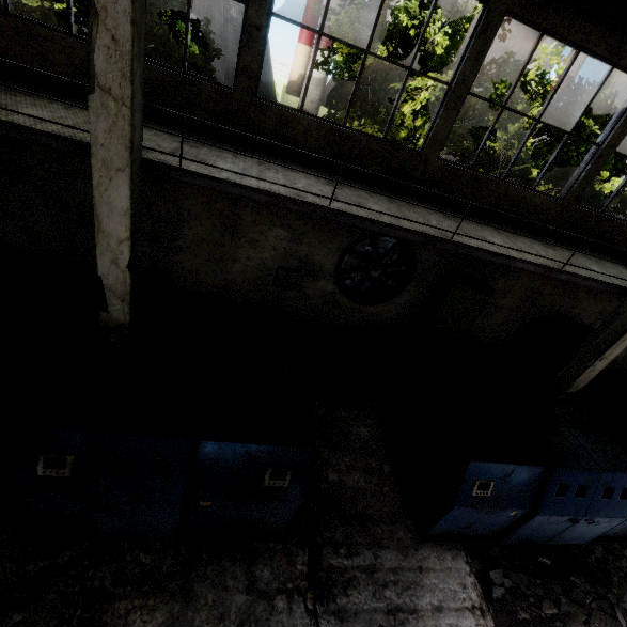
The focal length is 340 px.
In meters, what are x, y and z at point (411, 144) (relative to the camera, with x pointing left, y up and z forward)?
(-3.89, 6.74, 13.70)

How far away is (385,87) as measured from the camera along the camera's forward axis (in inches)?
487

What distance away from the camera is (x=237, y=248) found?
8.33 metres

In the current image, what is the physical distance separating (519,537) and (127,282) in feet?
26.1

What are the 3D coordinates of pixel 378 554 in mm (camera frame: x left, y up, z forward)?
(-1011, -3780, 5377)

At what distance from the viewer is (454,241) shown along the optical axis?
610 cm

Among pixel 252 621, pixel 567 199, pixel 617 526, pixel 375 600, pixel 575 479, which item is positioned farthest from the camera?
pixel 567 199

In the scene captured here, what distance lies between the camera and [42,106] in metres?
5.22

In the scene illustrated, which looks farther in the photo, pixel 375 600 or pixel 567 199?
pixel 567 199

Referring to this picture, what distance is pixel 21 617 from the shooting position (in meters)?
3.69

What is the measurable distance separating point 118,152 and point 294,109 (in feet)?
12.9

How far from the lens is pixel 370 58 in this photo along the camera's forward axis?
11.5 m

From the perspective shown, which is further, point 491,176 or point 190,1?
point 491,176

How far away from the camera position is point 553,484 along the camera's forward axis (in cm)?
556

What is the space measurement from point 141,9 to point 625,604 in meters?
11.3

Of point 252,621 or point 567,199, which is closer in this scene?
point 252,621

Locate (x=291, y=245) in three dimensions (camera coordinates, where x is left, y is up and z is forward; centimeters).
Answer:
(57, 170, 845)

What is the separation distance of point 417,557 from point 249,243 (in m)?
7.06

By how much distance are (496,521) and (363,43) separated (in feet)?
47.2

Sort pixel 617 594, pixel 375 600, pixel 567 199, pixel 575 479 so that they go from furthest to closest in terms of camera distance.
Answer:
pixel 567 199
pixel 617 594
pixel 575 479
pixel 375 600

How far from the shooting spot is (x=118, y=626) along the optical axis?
12.7 ft

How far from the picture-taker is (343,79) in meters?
13.8

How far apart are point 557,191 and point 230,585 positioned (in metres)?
21.8
